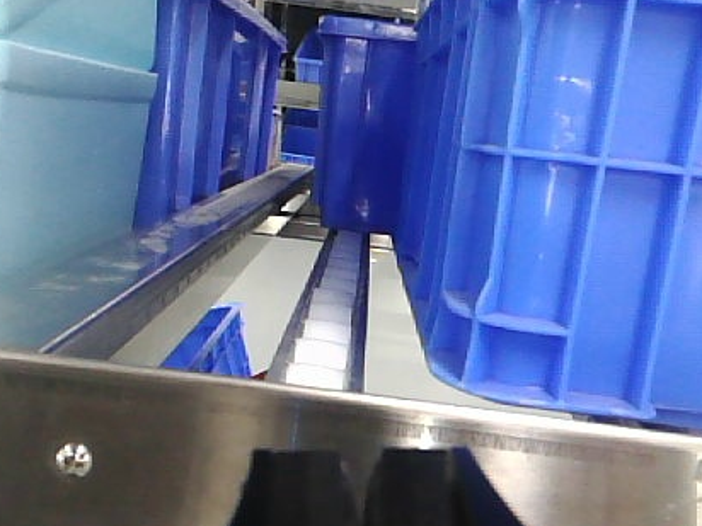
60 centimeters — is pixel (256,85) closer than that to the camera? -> No
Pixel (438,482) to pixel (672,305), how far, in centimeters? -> 20.5 centimeters
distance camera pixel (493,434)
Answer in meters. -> 0.221 meters
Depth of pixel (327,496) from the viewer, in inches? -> 3.7 inches
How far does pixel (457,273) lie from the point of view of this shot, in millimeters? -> 312 millimeters
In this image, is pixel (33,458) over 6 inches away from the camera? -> Yes
